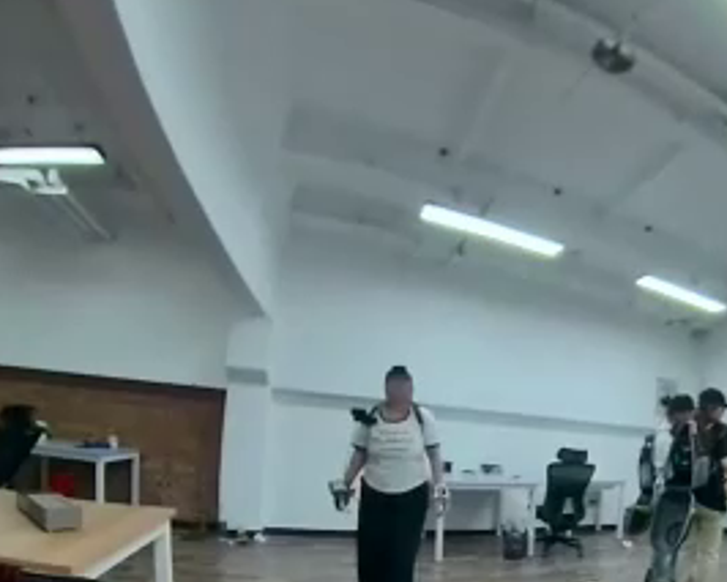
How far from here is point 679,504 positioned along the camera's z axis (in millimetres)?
1829

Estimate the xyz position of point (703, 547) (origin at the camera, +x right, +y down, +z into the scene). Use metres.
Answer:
(1.991, 1.558, 1.642)

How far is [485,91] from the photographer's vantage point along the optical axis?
3060 millimetres

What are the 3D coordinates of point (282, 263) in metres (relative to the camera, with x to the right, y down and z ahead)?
(-0.852, -0.295, 4.968)

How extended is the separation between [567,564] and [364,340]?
314.9 cm

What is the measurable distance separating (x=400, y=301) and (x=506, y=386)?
1.57 m

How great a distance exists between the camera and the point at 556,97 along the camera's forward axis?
285.6 centimetres

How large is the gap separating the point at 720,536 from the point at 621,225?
3.22 metres

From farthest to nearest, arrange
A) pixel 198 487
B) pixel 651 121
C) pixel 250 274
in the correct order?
1. pixel 198 487
2. pixel 250 274
3. pixel 651 121

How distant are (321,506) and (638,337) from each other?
4646 millimetres

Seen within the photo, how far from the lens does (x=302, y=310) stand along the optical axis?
4842 mm

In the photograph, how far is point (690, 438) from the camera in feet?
6.37

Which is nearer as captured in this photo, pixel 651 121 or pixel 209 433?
pixel 651 121

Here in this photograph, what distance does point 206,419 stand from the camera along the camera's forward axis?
14.994 feet

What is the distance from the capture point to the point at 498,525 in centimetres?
429.5

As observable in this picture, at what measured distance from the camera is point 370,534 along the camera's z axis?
2293 millimetres

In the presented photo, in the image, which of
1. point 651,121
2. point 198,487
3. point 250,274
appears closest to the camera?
point 651,121

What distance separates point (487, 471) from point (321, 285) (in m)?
2.79

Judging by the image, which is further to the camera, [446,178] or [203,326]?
[203,326]

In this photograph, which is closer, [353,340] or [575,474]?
[575,474]

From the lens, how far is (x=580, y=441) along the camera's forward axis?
455.0 centimetres

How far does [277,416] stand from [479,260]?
2802mm

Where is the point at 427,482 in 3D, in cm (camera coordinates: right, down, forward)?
(30.3, 107.9, 227.8)
